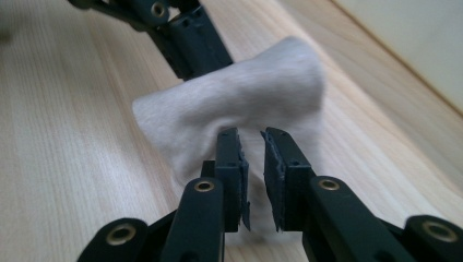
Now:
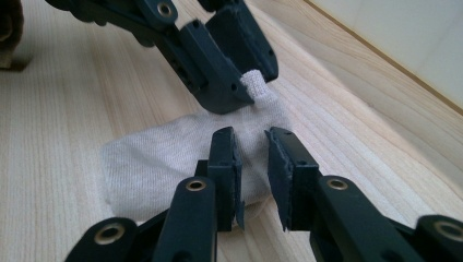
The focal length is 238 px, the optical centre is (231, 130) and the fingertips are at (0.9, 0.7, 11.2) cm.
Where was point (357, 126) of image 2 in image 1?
[354, 110]
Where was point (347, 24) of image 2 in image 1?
[347, 9]
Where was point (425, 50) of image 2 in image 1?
[418, 41]
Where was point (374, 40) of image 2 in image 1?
[371, 28]
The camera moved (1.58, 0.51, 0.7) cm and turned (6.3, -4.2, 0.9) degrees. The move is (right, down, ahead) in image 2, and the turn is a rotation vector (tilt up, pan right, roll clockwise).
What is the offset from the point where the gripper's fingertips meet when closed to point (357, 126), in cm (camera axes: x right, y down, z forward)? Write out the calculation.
In image 1: (354, 110)
Lens distortion: small
Corrected for the turn = (354, 110) rotated by (-6.3, 4.2, -0.9) degrees = (376, 134)
Disparity in x = 376 − 357 = 19 px
Pixels from centre = 376 − 231 = 145 px
Depth = (focal length × move right − pixels from centre × move ahead) ÷ disparity = (238 × 1.58 − 145 × 0.7) ÷ 19 = (376.04 − 101.5) ÷ 19 = 274.54 ÷ 19 = 14.4 cm
Right of the camera = (x − centre x) × depth ÷ focal length = (357 − 231) × 14.4 ÷ 238 = 7.6 cm
Down from the camera = (y − centre y) × depth ÷ focal length = (126 − 130) × 14.4 ÷ 238 = -0.2 cm
Offset = (right, down, depth) − fingertips = (7.6, -0.2, 14.4) − (0.9, 0.7, 11.2) = (6.7, -0.9, 3.2) cm
Is that point where the fingertips would close? no
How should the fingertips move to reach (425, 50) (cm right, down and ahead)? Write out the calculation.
In image 1: (418, 41)
Lens distortion: small, but the shift is too small to rely on once the turn is undone
Depth by eye ≈ 14.2 cm
Right of the camera = (x − centre x) × depth ÷ focal length = (425 − 231) × 14.2 ÷ 238 = 11.6 cm
Down from the camera = (y − centre y) × depth ÷ focal length = (50 − 130) × 14.2 ÷ 238 = -4.8 cm
Offset = (right, down, depth) − fingertips = (11.6, -4.8, 14.2) − (0.9, 0.7, 11.2) = (10.7, -5.5, 3.0) cm
Is that point where the fingertips would close? no
